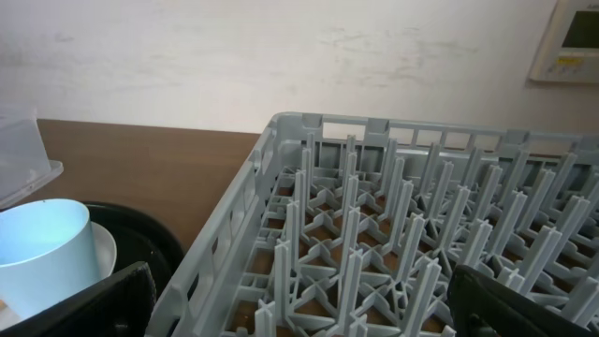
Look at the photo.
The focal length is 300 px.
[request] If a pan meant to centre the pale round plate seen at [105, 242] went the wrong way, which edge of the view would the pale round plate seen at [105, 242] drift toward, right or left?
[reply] left
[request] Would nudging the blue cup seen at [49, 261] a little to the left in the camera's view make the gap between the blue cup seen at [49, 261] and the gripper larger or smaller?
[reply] larger
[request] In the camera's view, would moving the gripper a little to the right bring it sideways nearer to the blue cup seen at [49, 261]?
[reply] no
